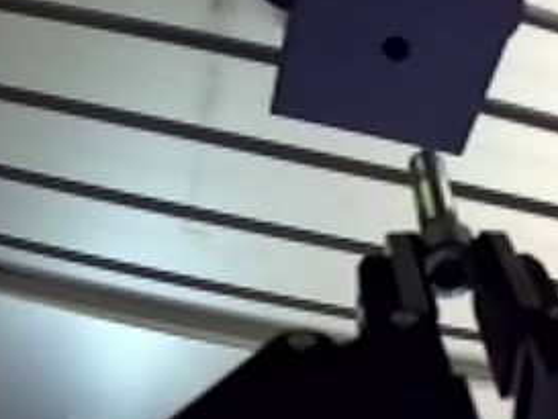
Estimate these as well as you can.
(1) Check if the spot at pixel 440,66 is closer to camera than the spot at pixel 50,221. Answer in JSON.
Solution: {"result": true}
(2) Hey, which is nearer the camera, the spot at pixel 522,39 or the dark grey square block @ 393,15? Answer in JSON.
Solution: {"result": "dark grey square block @ 393,15"}
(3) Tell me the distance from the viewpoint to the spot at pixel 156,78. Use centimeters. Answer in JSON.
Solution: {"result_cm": 36.1}
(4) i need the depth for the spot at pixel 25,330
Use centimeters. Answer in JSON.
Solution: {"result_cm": 46.3}
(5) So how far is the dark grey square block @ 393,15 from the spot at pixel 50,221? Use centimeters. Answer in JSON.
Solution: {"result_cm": 24.4}
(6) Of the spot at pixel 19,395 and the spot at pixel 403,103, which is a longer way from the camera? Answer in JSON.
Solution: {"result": "spot at pixel 19,395"}
